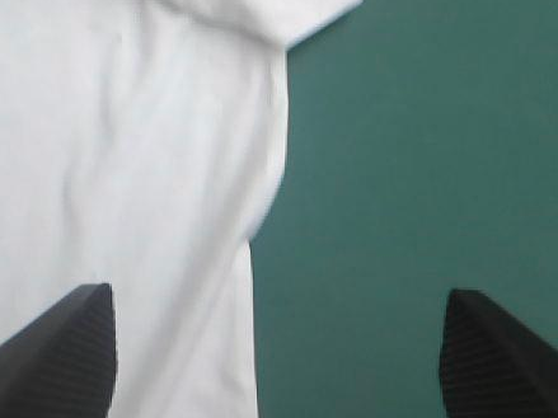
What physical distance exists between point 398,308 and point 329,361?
46mm

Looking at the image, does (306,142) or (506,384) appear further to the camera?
(306,142)

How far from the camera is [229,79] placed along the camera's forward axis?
1.065 feet

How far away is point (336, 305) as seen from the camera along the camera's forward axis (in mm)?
329

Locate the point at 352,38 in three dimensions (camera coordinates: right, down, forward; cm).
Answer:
(4.1, -9.4, 34.0)

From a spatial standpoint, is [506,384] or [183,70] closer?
[506,384]

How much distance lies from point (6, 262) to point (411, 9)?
0.818 feet

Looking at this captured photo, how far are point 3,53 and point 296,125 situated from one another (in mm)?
150

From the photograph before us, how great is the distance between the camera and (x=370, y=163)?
0.34 m

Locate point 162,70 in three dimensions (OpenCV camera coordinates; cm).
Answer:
(-6.0, -7.1, 31.6)

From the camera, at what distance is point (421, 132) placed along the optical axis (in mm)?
344

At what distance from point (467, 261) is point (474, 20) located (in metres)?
0.14

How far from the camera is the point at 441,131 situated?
34.6 centimetres

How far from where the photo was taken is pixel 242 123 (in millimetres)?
321

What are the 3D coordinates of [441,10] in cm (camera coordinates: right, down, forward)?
(9.2, -11.3, 35.2)

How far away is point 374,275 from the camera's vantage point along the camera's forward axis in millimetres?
334

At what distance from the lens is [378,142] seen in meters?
0.34

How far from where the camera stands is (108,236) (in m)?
0.31

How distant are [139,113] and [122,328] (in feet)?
0.34

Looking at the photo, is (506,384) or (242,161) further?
(242,161)

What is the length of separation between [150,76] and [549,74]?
0.23 metres
